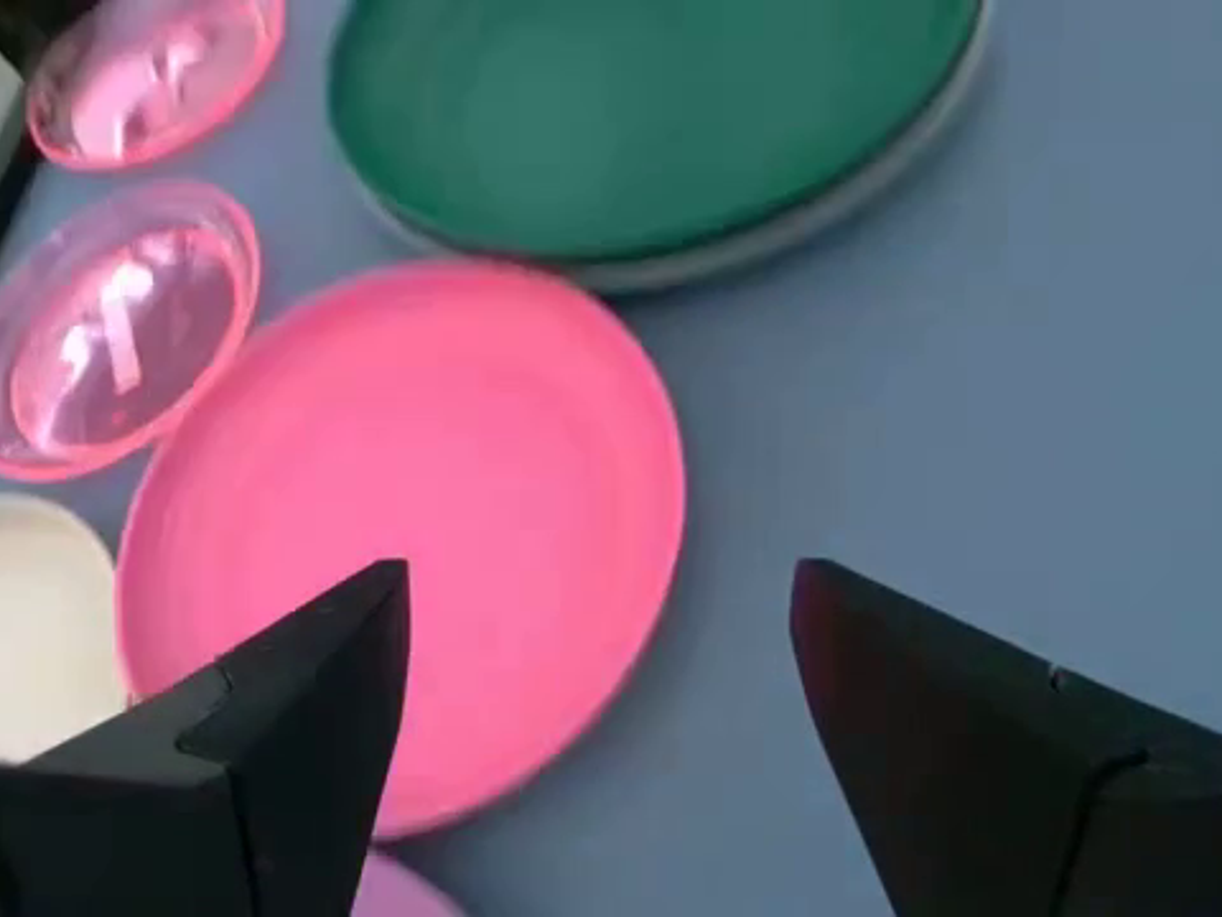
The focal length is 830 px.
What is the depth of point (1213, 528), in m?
0.22
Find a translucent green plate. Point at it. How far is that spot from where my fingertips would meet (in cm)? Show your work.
Where the fingertips would meet: pixel (602, 611), depth ≈ 11.0 cm
Translucent green plate: pixel (566, 128), depth ≈ 35.1 cm
Forward = object depth - fingertip depth = 35.1 - 11.0 = 24.1 cm
Right of the fingertips ≈ 0.7 cm
Down from the fingertips ≈ -16.4 cm
Distance = sqrt(forward^2 + right^2 + down^2) = sqrt(24.1^2 + 0.7^2 + (-16.4)^2) = 29.2 cm
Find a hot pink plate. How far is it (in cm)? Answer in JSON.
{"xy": [431, 429], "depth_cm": 30.3}
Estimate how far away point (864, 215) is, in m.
0.29
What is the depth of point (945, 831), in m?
0.07
